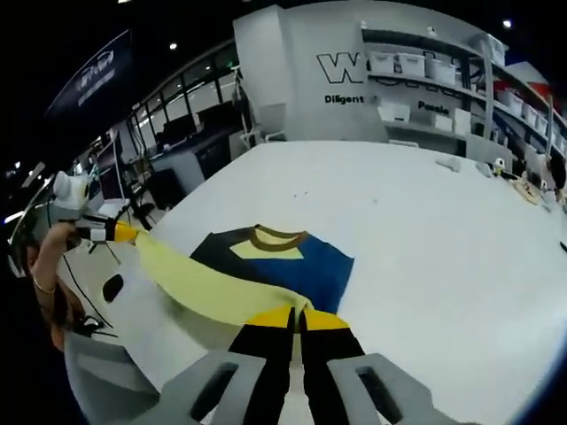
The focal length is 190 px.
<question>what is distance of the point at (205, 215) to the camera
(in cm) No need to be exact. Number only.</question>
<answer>54</answer>
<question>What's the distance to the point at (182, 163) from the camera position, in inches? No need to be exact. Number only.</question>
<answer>77</answer>
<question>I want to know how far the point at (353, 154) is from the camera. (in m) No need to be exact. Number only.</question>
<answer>0.76</answer>
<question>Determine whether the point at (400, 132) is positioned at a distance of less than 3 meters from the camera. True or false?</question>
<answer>true</answer>
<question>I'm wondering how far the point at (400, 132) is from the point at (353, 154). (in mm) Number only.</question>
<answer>1901</answer>
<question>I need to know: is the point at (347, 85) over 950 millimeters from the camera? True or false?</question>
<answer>true</answer>
